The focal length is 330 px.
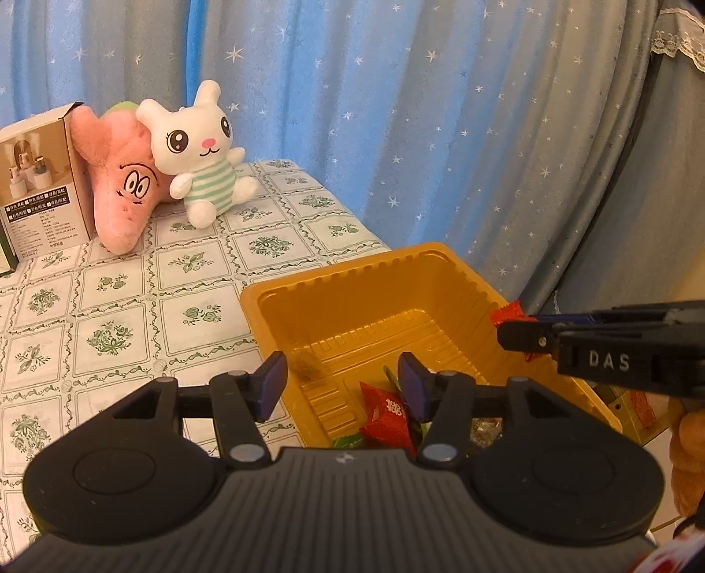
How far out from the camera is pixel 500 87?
2.153ft

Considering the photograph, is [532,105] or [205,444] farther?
[532,105]

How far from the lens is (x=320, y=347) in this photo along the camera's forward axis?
0.954 feet

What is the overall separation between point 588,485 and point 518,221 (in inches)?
40.38

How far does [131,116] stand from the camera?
330mm

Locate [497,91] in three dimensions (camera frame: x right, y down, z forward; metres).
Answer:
(0.383, -0.468, 0.662)

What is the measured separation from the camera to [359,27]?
512 millimetres

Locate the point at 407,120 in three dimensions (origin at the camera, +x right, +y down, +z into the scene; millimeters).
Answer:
(140, -349, 661)

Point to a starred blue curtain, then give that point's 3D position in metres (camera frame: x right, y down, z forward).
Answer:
[396,110], at (0.116, -0.370, 0.653)

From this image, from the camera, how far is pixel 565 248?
0.951 metres

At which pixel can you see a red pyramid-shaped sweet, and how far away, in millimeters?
[387,416], 212 millimeters

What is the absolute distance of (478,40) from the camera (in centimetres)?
55.0

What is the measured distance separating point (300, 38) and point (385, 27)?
0.581 feet

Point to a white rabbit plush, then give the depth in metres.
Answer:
(200, 150), 0.354 metres

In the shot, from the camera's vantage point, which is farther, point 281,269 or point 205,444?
point 281,269

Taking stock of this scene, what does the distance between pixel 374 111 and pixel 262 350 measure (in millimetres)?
612

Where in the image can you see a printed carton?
(39, 176)

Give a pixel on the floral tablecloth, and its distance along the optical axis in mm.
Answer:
(132, 308), 282 mm

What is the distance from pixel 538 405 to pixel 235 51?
2.009 feet

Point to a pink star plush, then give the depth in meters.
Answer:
[123,176], 0.339 meters

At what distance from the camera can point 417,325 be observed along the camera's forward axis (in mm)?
328

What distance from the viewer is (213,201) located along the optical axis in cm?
39.1

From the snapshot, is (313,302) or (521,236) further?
(521,236)
